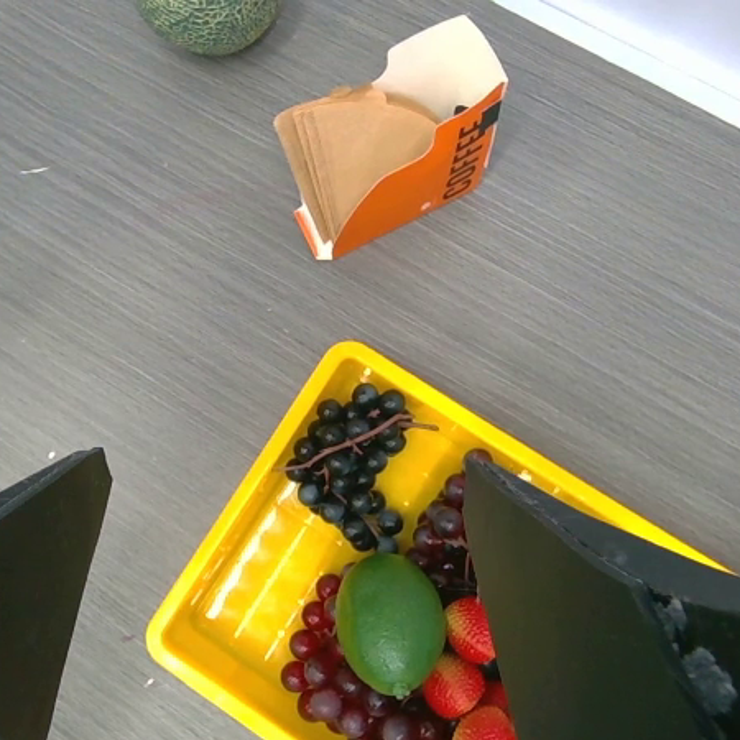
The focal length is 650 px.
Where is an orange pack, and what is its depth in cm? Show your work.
Position in the image: (431, 165)
Endpoints: (298, 185), (507, 81)
Size in the image = sqrt((507 - 298)**2 + (185 - 81)**2) = 233 px
True size ~ 15.3 cm
Distance = focal length * true size / size in the image = 650 * 15.3 / 233 = 42.7 cm
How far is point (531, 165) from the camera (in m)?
0.511
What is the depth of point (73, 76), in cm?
55.1
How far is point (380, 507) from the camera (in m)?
0.460
